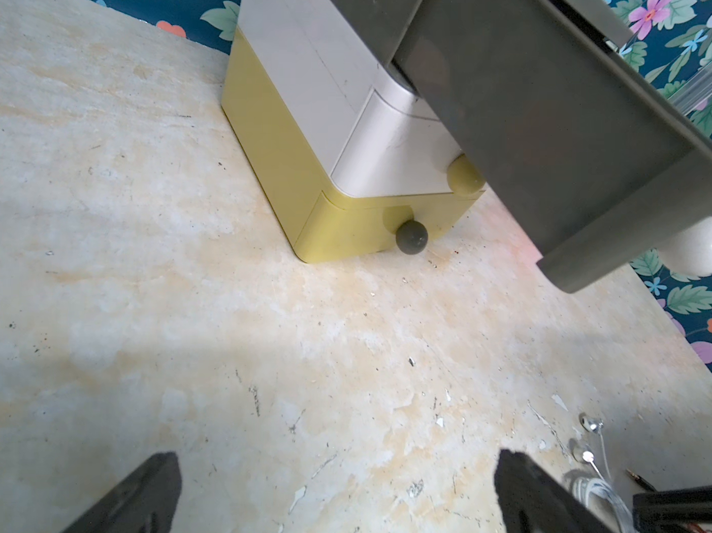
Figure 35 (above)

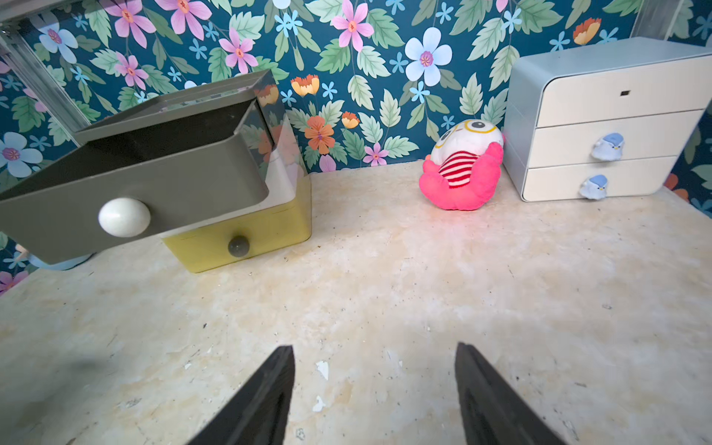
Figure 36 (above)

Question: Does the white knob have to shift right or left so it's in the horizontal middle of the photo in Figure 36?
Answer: right

